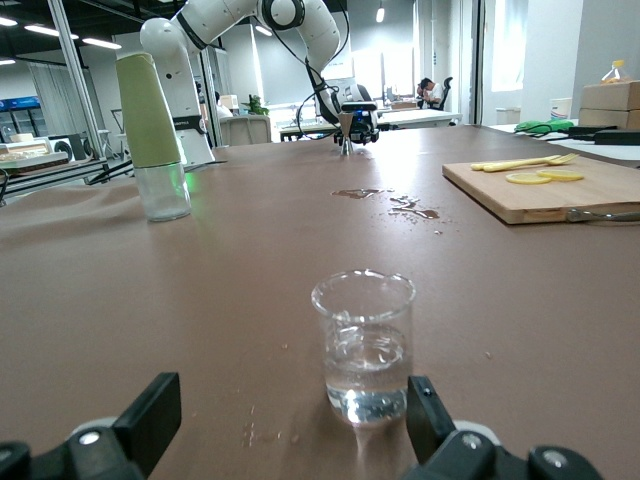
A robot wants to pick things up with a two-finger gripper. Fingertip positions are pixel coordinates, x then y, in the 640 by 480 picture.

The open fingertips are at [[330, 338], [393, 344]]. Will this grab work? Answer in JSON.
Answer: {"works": false, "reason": "too_narrow"}

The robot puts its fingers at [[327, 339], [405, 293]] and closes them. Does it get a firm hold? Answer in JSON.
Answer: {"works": false, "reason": "finger_hits_object"}

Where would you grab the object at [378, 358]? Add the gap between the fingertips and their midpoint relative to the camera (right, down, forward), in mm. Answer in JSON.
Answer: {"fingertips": [[295, 336], [430, 347]], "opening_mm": 79, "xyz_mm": [22, 58, 223]}

